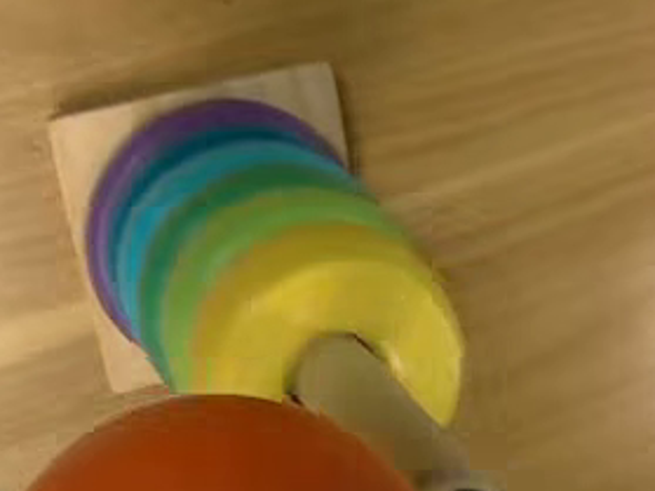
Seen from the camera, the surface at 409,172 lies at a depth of 0.303 m.
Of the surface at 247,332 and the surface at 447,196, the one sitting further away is the surface at 447,196.
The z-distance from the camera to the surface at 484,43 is 0.300 m.
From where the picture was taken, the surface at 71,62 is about 0.265 m away.
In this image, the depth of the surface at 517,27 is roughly 0.302 m.
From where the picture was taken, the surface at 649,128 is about 0.324 m away.
